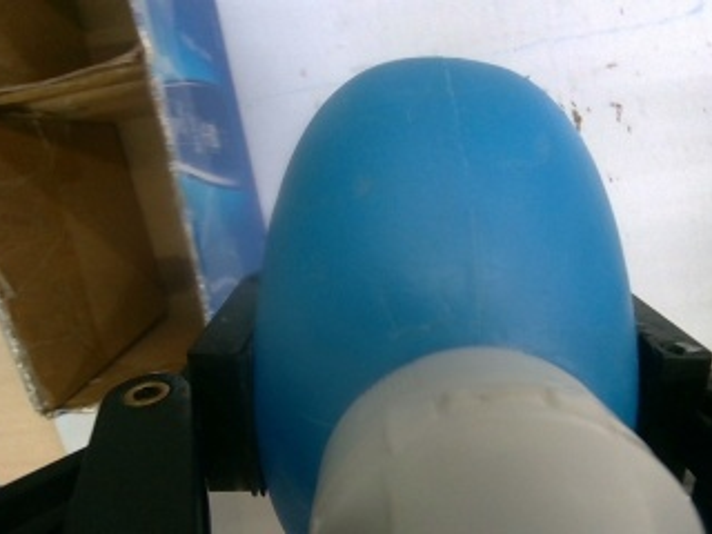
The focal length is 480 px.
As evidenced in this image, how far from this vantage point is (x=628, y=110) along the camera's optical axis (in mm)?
375

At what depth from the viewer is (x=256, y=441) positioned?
79 mm

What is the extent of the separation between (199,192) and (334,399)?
19.7cm

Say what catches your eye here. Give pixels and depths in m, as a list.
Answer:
- box (70, 223): 0.292 m
- blue bottle (446, 223): 0.070 m

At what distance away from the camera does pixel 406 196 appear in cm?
7.2

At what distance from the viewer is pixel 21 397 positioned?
0.427 meters

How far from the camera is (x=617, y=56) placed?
366 mm

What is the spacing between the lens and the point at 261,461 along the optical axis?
8.0cm

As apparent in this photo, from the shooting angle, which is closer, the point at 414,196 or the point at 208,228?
the point at 414,196

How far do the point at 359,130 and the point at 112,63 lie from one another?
18.2 centimetres

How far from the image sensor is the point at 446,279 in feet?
0.224

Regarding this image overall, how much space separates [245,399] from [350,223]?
0.032m

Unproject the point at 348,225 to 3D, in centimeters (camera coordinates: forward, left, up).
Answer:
(7.2, 0.1, 0.6)

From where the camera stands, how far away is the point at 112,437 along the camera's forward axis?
0.061 m

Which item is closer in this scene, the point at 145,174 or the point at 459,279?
the point at 459,279

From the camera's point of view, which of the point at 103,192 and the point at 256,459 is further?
the point at 103,192

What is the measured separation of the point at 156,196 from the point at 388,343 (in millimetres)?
359

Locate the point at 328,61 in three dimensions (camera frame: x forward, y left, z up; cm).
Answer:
(36.4, 2.1, 15.6)
